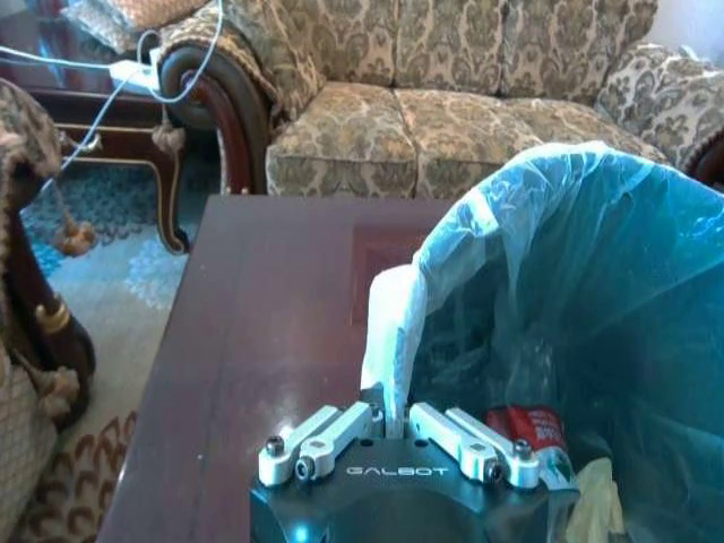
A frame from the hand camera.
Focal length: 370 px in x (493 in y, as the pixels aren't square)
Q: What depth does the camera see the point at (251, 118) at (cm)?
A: ~119.1 cm.
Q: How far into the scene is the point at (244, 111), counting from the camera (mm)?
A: ~1177 mm.
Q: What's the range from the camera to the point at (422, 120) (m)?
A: ~1.419 m.
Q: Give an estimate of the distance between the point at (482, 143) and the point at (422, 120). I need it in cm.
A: ~24.3 cm.
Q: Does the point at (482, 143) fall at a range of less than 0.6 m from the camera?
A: No.
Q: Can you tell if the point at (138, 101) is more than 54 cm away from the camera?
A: Yes.
